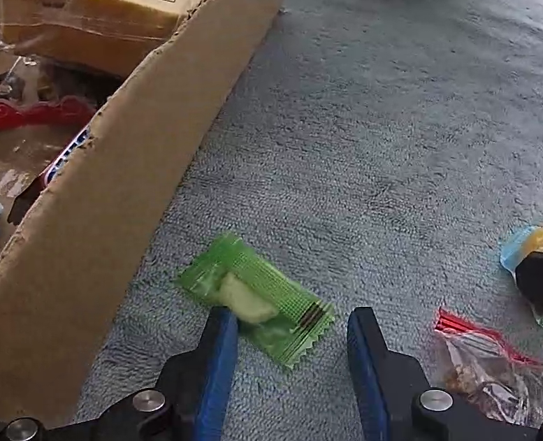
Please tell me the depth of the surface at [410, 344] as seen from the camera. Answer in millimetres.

The camera is 124 mm from the surface at [410, 344].

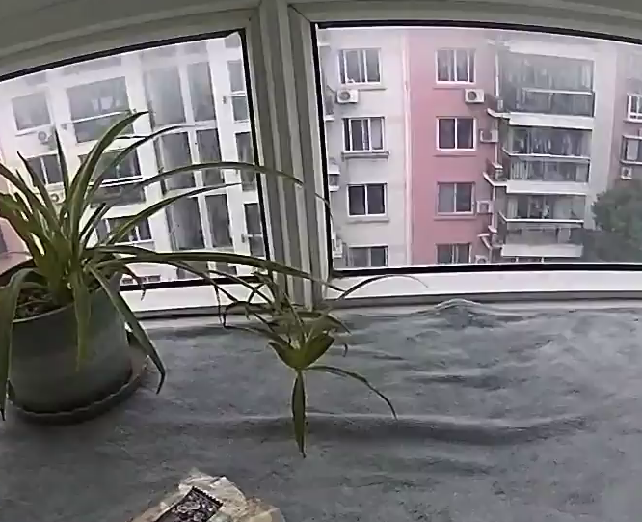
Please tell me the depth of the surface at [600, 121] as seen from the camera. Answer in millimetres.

The camera is 609 mm from the surface at [600, 121].

